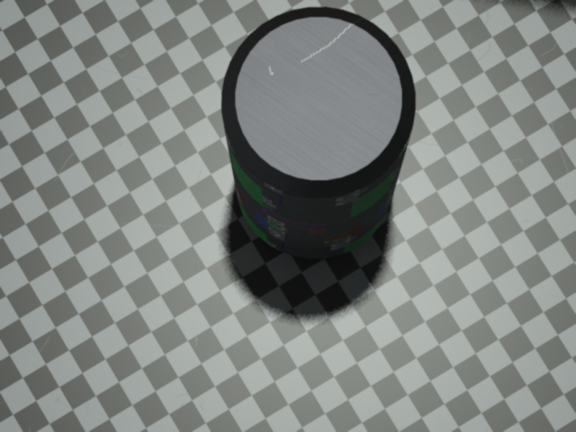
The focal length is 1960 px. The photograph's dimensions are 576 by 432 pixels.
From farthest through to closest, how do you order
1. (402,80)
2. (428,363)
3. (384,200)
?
1. (428,363)
2. (384,200)
3. (402,80)

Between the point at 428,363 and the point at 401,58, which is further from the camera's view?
the point at 428,363

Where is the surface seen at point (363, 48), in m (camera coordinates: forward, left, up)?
(0.531, -0.021, 0.045)

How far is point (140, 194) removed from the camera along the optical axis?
0.661 metres

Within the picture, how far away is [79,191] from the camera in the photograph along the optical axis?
661 mm

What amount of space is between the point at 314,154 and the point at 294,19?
38mm

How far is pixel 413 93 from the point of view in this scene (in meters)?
0.532

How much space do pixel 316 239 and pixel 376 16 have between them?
100 millimetres

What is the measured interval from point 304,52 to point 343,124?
0.074ft

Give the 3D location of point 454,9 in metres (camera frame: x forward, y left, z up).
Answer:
(0.670, -0.057, 0.070)

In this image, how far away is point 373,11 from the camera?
0.670 metres

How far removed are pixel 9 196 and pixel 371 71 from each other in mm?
178

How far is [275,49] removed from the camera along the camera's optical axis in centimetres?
53.1

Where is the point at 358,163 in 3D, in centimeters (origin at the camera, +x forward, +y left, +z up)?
(52.6, -1.9, 1.4)

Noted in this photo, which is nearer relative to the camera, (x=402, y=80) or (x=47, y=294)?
(x=402, y=80)

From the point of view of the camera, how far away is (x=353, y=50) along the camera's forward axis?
531 millimetres

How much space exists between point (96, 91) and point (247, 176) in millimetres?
136

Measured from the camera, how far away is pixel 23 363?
0.652 metres

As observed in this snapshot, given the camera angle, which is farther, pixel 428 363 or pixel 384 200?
pixel 428 363

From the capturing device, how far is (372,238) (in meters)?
0.658

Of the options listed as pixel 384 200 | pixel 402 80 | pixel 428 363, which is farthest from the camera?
pixel 428 363

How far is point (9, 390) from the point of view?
2.135ft

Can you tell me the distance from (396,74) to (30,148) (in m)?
0.178
